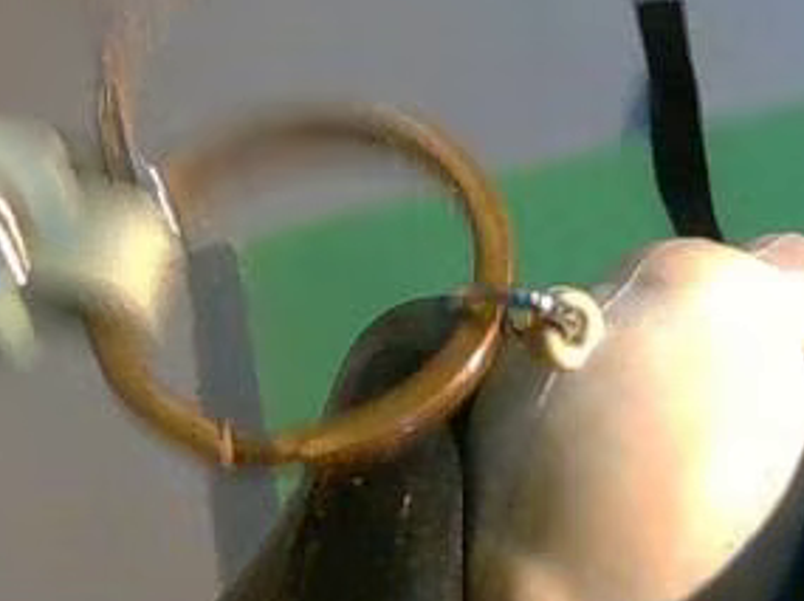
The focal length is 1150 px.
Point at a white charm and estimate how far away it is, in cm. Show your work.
Pixel: (647, 481)
Opposite edges: (476, 514), (774, 599)
Size in the image = √((774 − 476)² + (599 − 514)²) = 310 px
Actual size ≈ 2.0 cm
Distance from the camera = focal length × actual size ÷ size in the image = 1150 × 2.0 ÷ 310 = 7.4 cm
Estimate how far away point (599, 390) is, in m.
0.074
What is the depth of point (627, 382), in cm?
7.4
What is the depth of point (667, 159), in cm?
38.8
